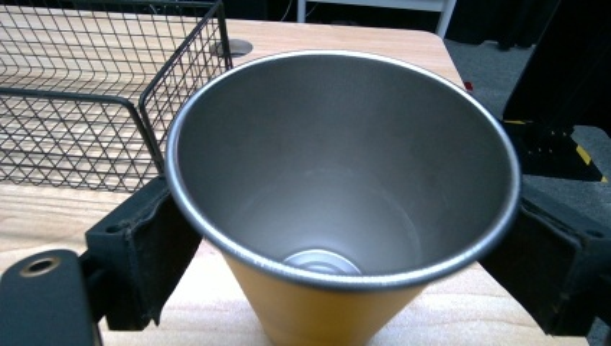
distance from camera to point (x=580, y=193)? I'd say 41.4 inches.
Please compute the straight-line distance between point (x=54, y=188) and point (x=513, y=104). 51.9 inches or so.
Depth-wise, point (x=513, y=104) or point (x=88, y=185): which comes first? Point (x=88, y=185) is in front.
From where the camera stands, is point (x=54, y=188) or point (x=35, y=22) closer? It looks like point (x=54, y=188) is nearer.
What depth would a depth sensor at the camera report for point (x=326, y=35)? Approximately 15.2 inches.
